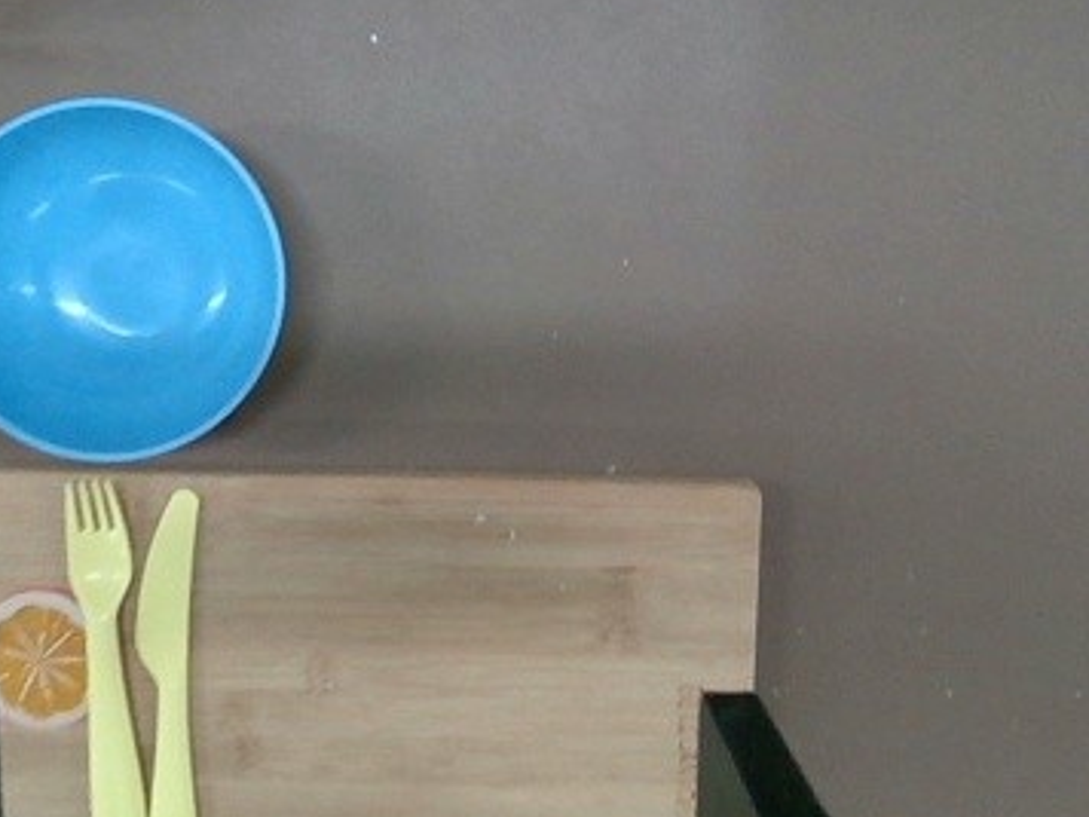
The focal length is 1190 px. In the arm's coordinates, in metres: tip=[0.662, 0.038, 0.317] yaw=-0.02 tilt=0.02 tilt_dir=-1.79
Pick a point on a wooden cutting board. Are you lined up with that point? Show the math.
Wooden cutting board: at (451, 683)
Where the gripper would land: (405, 332)
Offset right in the image ≈ 0.017 m
Offset up in the image ≈ -0.144 m
Image right, in the arm's axes = (cos(yaw), sin(yaw)) = (cos(-0.02), sin(-0.02)) = (1.000, -0.020)
Image up, in the arm's axes = (-sin(yaw), cos(yaw)) = (0.020, 1.000)
Move = offset right * image right + offset up * image up = 0.017 * (1.000, -0.020) + (-0.144) * (0.020, 1.000) = (0.014, -0.144) m
Target = tip + move = (0.662, 0.038) + (0.014, -0.144) = (0.676, -0.106) m
Length of the move = sqrt(0.014^2 + (-0.144)^2) = 0.145 m
Lined up (within 0.02 m)? 0.145 >= 0.02, so no
